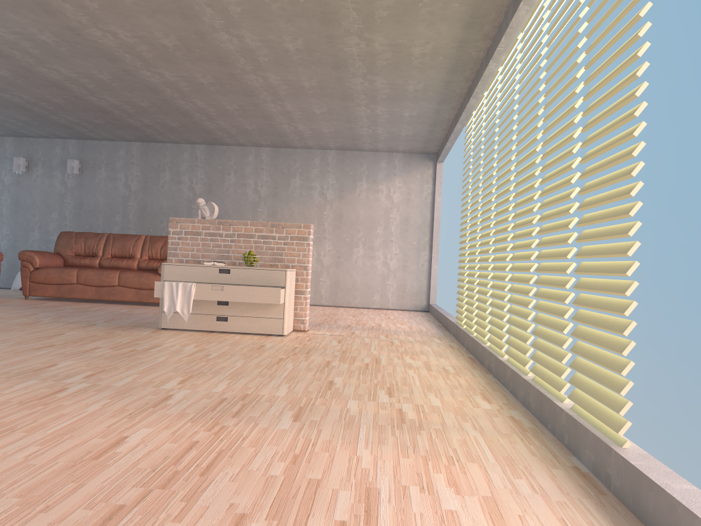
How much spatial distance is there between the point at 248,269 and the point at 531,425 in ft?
10.9

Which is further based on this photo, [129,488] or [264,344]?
[264,344]

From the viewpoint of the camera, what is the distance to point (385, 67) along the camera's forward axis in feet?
17.9

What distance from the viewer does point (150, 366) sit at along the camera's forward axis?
3.72 meters

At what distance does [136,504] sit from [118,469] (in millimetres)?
300

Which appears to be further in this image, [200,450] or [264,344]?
[264,344]

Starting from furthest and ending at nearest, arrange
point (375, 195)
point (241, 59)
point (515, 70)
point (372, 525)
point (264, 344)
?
point (375, 195), point (241, 59), point (264, 344), point (515, 70), point (372, 525)

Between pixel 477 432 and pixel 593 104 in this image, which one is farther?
pixel 477 432

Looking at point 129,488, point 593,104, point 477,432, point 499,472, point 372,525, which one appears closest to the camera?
point 372,525

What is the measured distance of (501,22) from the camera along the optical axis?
4.35 m

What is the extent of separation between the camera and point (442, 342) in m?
5.69

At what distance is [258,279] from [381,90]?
2.33 m

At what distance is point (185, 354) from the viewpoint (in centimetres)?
422

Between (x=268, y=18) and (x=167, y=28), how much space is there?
0.89m

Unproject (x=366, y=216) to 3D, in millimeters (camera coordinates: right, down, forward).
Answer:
(253, -727, 9547)

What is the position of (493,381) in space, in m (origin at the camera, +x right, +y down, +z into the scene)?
(0.90, 0.74, 3.80)

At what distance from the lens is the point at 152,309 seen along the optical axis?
24.6ft

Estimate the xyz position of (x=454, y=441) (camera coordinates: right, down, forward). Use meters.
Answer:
(0.41, 0.71, 2.42)

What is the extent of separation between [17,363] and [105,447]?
1.84 metres

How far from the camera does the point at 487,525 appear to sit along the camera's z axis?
1633mm

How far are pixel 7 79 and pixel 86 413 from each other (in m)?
5.36

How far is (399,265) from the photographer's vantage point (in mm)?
9516

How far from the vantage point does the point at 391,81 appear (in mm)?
5883
